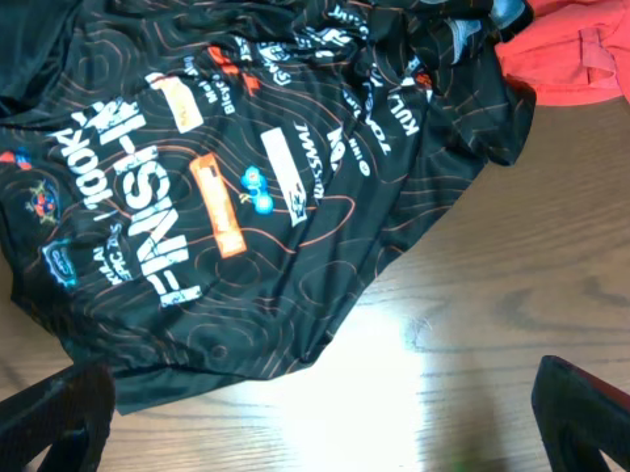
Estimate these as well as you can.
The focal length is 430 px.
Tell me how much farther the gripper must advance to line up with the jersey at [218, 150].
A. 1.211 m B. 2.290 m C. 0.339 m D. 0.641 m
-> C
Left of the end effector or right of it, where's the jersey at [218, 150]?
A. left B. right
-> A
